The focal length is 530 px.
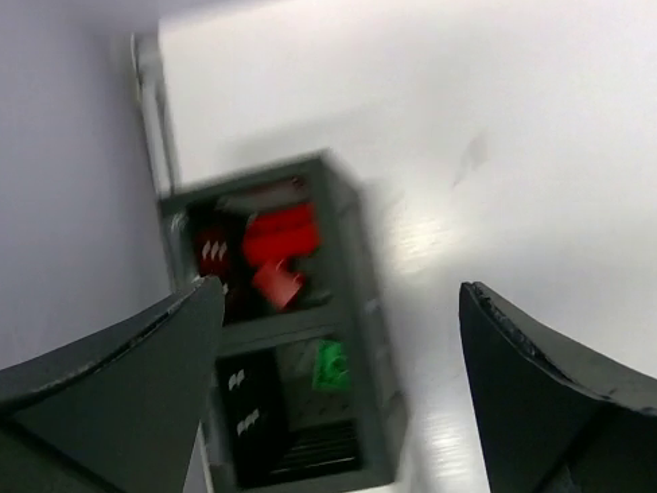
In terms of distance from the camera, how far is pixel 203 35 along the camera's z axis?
1.538ft

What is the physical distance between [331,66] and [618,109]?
0.23 metres

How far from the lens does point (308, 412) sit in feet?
1.33

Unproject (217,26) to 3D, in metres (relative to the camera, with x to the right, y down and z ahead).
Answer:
(-0.098, -0.196, 0.466)

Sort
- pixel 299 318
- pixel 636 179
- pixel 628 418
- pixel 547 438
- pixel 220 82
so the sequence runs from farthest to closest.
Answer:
pixel 220 82 → pixel 636 179 → pixel 299 318 → pixel 547 438 → pixel 628 418

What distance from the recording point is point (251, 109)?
17.95 inches

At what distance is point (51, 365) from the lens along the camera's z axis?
0.291 ft

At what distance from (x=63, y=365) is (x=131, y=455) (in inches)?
0.87

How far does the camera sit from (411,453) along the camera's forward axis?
0.40m

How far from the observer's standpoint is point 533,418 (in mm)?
88

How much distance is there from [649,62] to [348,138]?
24.5cm

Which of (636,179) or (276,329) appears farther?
(636,179)

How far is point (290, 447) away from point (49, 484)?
31.2 centimetres

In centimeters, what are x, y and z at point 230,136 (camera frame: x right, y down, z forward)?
(-8.4, -9.5, 45.8)

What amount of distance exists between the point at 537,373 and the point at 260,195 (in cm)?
27.2

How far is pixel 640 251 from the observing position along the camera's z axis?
1.265ft

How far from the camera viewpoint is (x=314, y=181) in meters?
0.31

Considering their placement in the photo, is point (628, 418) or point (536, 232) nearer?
point (628, 418)

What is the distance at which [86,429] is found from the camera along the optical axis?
0.08 m

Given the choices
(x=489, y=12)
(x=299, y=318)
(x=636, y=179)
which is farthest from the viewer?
(x=489, y=12)

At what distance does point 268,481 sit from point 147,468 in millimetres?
229

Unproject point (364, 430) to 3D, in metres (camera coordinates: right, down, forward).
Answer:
(0.020, 0.101, 0.294)

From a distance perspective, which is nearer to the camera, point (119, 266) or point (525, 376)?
point (525, 376)
